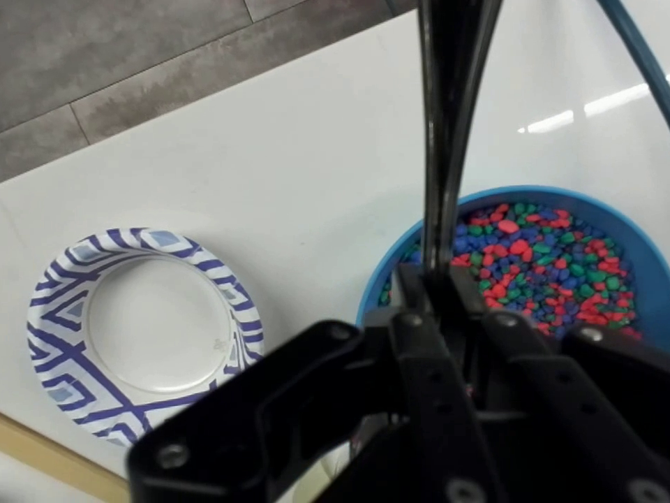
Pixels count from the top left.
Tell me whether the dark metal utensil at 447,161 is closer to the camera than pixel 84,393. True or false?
True.
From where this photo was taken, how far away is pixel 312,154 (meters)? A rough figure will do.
0.32 m.
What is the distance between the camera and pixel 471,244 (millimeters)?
285 mm.
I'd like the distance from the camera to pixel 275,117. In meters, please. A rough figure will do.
0.32 m.
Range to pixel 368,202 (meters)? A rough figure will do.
0.33 m.
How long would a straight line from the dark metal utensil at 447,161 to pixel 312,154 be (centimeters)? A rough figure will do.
19 cm.
